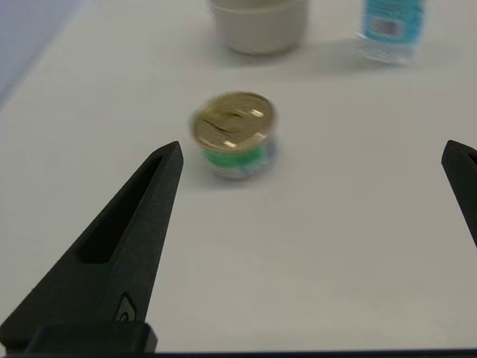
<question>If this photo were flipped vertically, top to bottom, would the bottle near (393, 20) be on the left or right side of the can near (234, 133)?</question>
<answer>Right</answer>
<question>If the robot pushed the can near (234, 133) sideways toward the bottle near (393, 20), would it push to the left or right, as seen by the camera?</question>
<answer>Right</answer>
